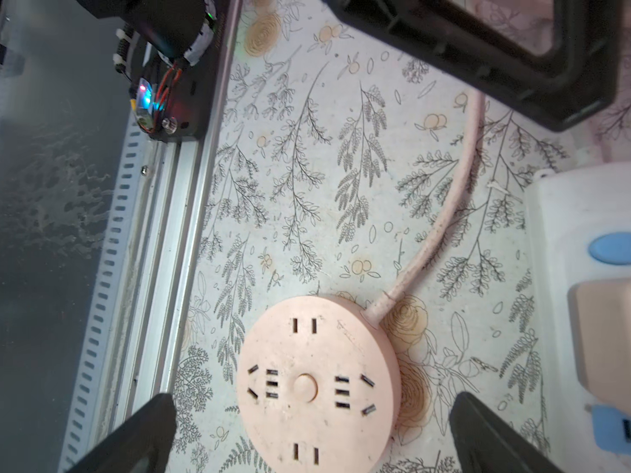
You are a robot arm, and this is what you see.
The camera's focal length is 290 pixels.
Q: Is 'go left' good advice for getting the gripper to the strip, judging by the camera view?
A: no
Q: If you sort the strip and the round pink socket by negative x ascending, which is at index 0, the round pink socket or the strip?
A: the strip
